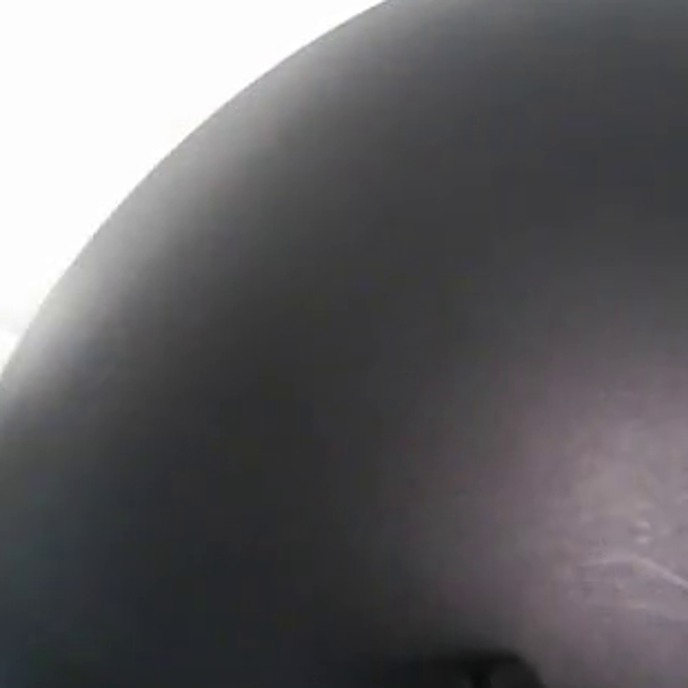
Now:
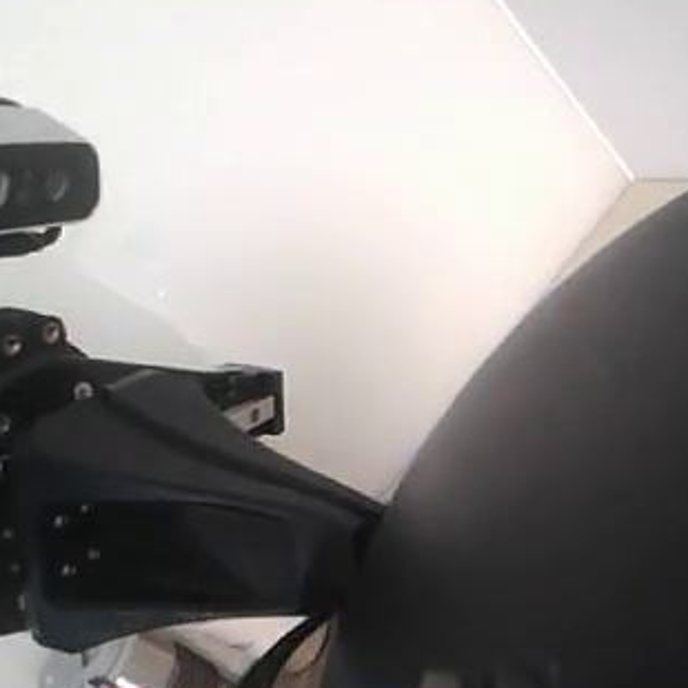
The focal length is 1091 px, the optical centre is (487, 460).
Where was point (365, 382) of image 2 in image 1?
hidden
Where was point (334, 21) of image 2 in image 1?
out of view
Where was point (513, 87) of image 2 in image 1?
out of view
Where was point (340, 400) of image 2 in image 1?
hidden
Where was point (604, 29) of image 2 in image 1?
out of view
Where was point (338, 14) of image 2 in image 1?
out of view
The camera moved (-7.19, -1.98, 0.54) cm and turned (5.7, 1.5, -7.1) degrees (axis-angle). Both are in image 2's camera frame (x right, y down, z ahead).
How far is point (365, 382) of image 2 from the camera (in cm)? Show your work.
In image 1: hidden, so can't triangulate
Estimated depth ≈ 91.3 cm
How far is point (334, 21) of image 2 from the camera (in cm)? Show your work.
In image 1: out of view, so can't triangulate
Estimated depth ≈ 83.4 cm
